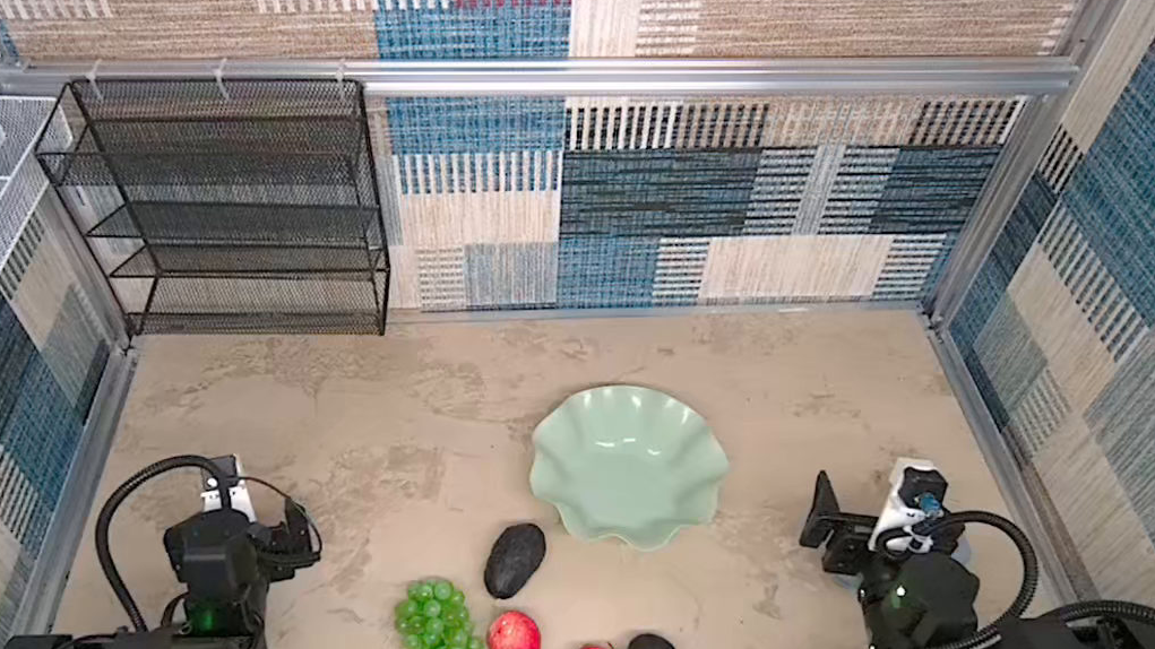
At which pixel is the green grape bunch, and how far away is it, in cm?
(432, 617), 88.8 cm
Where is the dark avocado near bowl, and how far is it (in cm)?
(516, 554), 93.3 cm
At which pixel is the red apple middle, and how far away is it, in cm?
(514, 638), 87.7 cm
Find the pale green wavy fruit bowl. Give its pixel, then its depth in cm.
(625, 466), 103.7 cm
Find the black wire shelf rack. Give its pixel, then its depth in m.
(216, 207), 1.128 m
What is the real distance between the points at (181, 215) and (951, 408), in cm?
104.6
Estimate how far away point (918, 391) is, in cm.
114.6
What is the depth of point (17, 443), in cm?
101.5
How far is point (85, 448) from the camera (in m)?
1.157
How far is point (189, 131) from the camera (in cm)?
104.8
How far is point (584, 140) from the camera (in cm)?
107.1
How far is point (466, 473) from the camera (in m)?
1.066
